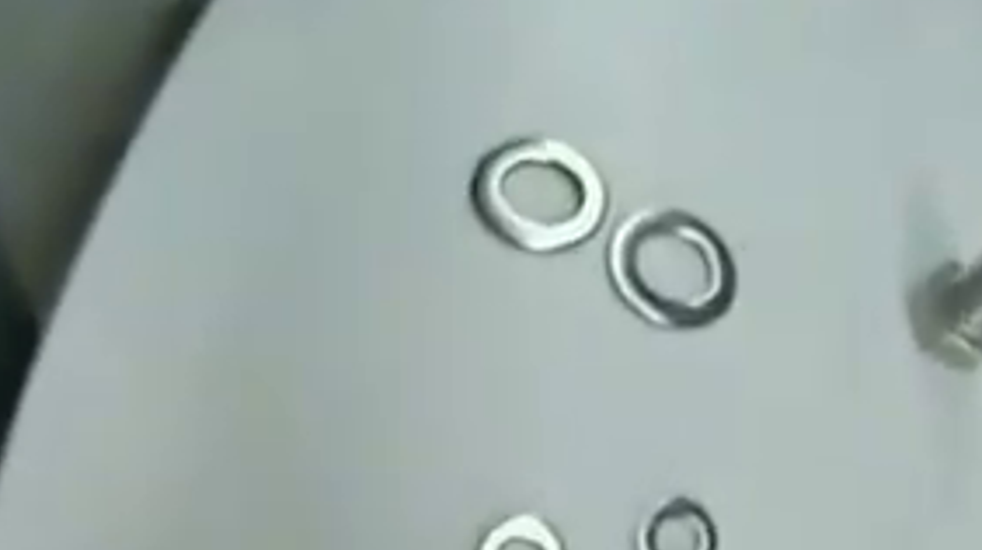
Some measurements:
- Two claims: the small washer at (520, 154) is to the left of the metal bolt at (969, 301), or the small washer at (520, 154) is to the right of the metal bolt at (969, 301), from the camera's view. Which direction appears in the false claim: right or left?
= right
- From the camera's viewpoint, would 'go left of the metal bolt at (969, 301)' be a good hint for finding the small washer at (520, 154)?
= yes
